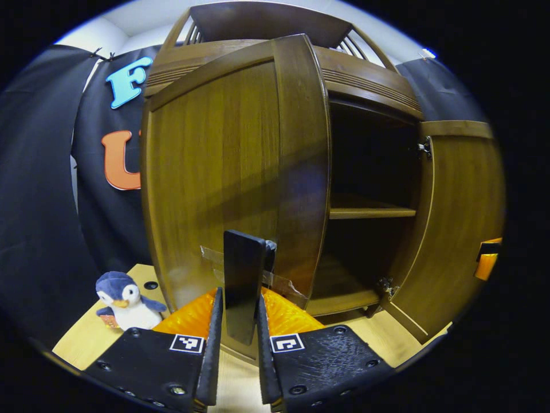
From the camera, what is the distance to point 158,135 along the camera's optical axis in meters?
0.203

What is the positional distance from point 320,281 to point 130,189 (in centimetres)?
76.5

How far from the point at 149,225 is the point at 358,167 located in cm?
57.3

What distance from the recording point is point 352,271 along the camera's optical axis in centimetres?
53.7

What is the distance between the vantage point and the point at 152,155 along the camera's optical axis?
0.713 ft

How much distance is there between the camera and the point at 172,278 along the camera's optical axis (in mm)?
265

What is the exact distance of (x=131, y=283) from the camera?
0.825 feet

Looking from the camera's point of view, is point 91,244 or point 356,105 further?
point 91,244

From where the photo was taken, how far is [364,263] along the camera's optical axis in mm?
519

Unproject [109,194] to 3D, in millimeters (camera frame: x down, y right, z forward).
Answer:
(-60, -647, 506)

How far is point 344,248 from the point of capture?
0.657 metres

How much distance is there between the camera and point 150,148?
0.215 meters

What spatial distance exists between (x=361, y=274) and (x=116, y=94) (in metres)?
1.229

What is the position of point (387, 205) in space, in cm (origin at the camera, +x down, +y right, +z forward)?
(-0.3, 25.3, 35.7)

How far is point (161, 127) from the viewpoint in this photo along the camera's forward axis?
19.7cm

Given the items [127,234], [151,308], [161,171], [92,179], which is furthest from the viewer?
[127,234]

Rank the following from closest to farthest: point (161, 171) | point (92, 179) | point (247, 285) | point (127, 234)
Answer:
point (247, 285), point (161, 171), point (92, 179), point (127, 234)

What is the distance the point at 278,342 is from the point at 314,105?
0.541 ft

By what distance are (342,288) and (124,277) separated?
1.772 feet

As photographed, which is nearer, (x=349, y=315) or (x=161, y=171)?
(x=161, y=171)

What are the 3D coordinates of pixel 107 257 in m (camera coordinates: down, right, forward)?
(0.279, -0.762, 0.552)

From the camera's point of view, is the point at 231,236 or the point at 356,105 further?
the point at 356,105

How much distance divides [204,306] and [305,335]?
70 millimetres
